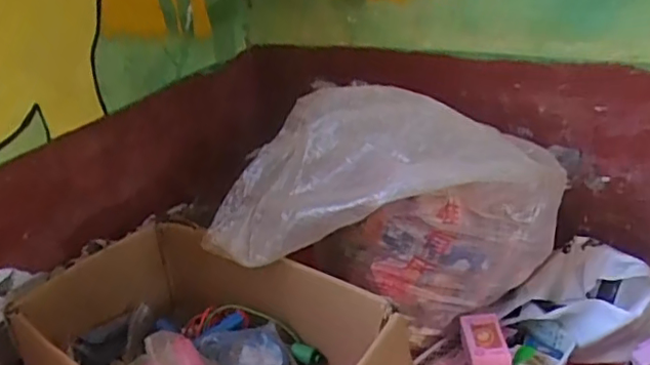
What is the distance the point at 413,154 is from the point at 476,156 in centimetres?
9.7

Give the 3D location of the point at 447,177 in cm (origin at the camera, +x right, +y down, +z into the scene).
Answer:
(18.3, -0.7, 87.7)

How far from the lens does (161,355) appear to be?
2.764ft

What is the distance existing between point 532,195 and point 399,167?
213mm

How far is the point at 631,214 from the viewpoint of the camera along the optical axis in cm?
116.0

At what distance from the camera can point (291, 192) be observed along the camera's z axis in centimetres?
99.2

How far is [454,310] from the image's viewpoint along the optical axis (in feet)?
3.421

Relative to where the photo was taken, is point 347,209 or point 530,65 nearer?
point 347,209

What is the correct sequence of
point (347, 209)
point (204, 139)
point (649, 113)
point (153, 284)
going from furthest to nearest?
point (204, 139), point (153, 284), point (649, 113), point (347, 209)

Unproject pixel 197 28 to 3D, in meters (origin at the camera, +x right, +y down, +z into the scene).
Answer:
(-0.305, -0.368, 1.401)

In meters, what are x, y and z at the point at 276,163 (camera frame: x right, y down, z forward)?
(-0.084, -0.033, 1.014)

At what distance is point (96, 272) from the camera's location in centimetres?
110.3

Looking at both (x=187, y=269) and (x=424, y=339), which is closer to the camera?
(x=424, y=339)

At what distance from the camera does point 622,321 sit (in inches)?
37.27

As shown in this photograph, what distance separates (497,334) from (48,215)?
81.6cm

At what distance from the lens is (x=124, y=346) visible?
1041 mm

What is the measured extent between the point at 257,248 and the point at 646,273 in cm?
63.8

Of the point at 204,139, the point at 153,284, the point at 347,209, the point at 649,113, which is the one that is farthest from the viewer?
the point at 204,139

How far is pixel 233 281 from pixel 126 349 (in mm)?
222

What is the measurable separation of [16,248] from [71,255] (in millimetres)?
115

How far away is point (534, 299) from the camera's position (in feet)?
3.531

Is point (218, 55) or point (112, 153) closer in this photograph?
point (112, 153)

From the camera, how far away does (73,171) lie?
109.8 cm
